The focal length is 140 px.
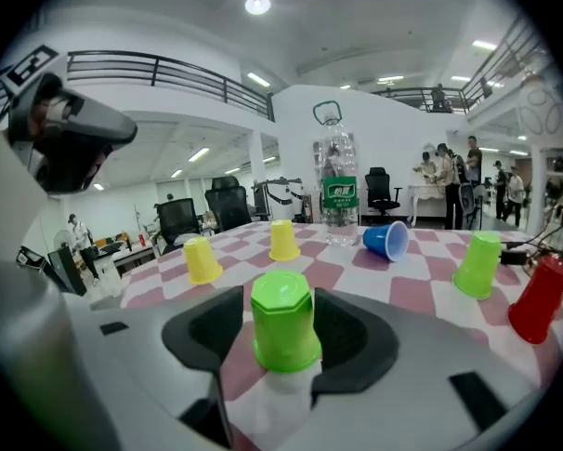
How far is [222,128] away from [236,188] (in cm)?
207.2

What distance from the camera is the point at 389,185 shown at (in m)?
2.42

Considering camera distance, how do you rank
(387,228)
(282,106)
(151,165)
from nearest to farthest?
(387,228)
(282,106)
(151,165)

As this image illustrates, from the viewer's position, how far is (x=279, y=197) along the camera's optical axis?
8.423 ft

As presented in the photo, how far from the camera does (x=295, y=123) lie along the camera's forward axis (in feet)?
10.03

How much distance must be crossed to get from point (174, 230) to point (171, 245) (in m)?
0.21

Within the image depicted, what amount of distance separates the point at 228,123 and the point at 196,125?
2.641ft

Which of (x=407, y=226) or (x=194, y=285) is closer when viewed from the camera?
(x=194, y=285)

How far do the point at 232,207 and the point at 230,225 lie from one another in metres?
0.22

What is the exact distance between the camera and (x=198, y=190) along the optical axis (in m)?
5.66

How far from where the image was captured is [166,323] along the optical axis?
0.04 m

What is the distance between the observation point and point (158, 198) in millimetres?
4705

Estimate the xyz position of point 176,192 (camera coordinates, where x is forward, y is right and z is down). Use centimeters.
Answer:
(529.2, -470.9, -143.3)

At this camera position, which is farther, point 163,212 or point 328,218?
point 163,212

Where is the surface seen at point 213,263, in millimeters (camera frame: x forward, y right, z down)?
(258, -135, 76)

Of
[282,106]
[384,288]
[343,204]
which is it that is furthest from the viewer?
[282,106]

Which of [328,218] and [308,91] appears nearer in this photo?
[328,218]

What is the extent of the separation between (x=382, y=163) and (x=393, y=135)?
635 millimetres

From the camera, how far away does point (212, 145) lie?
12.297 ft

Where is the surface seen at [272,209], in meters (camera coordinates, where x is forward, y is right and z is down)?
(2.621, -0.166, -0.298)

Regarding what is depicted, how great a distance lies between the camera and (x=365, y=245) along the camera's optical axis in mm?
291

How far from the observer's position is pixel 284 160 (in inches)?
140.33

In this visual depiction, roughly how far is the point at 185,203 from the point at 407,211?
396.1 centimetres
